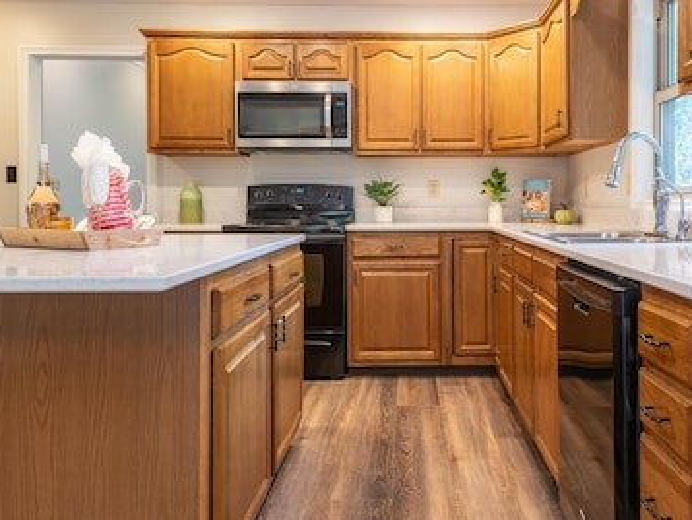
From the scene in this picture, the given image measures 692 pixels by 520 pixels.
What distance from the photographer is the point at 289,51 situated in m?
3.61

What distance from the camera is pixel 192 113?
3615 millimetres

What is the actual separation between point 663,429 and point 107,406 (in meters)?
1.15

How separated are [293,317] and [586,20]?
6.95 ft

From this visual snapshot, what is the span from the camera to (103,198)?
5.21 ft

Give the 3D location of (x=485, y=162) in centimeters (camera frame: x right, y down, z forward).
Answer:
(95, -69, 405)

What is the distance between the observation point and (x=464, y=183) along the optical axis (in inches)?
161

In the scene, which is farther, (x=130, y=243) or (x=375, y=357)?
(x=375, y=357)

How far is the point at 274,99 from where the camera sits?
3590 millimetres

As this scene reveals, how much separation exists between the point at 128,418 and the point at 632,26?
9.56 feet

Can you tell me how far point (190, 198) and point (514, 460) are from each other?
8.36 ft

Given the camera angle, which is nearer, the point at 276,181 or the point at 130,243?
the point at 130,243

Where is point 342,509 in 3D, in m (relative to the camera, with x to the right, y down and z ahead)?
(-0.02, 0.82, 2.02)

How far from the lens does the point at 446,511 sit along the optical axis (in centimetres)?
203

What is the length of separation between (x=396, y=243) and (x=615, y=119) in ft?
4.32

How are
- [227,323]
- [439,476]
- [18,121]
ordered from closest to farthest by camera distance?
1. [227,323]
2. [439,476]
3. [18,121]

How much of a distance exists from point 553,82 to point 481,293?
1.25m

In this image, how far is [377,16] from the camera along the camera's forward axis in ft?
12.8

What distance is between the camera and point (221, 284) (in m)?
1.43

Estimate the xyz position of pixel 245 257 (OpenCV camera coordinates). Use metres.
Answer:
(-0.27, -0.01, 1.50)

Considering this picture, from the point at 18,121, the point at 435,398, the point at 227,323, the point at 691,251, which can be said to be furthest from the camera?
the point at 18,121

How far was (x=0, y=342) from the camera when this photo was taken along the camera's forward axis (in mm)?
1216

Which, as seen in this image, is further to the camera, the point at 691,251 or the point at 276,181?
the point at 276,181
